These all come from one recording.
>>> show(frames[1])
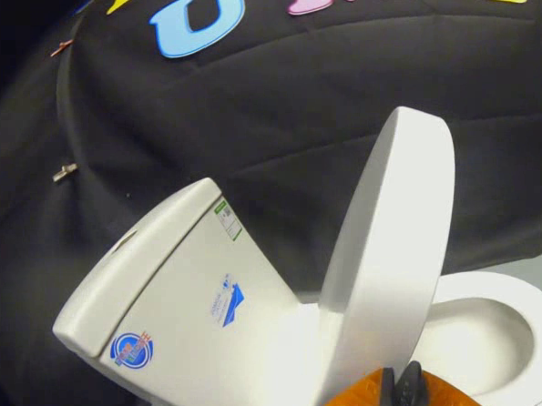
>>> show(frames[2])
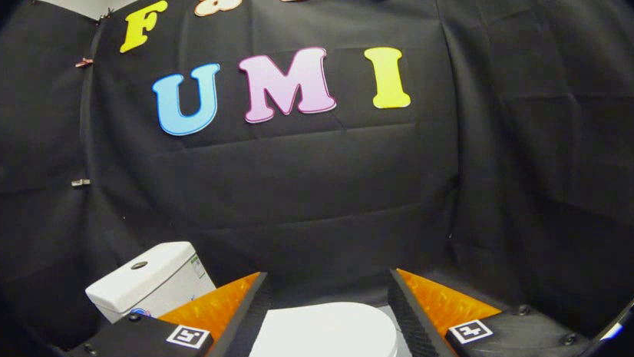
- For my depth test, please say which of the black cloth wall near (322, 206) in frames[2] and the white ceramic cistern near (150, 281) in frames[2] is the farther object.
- Looking at the black cloth wall near (322, 206) in frames[2] and the white ceramic cistern near (150, 281) in frames[2], the one further back is the black cloth wall.
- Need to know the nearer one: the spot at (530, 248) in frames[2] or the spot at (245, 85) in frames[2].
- When the spot at (530, 248) in frames[2] and the spot at (245, 85) in frames[2] are compared by distance to the camera, the closer is the spot at (530, 248) in frames[2].
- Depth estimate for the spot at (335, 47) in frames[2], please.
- Looking through the camera, the spot at (335, 47) in frames[2] is about 91.7 cm away.
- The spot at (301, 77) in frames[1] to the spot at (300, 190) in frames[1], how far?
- The vector from the spot at (301, 77) in frames[1] to the spot at (300, 190) in frames[1] has a length of 36.3 cm.
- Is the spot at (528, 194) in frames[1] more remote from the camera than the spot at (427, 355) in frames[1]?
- Yes.
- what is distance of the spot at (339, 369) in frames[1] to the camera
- The range from the camera to the spot at (339, 369) in frames[1] is 11.4 cm.
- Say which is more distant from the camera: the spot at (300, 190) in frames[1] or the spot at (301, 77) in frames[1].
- Seen from the camera, of the spot at (300, 190) in frames[1] and the spot at (301, 77) in frames[1] the further one is the spot at (300, 190) in frames[1].
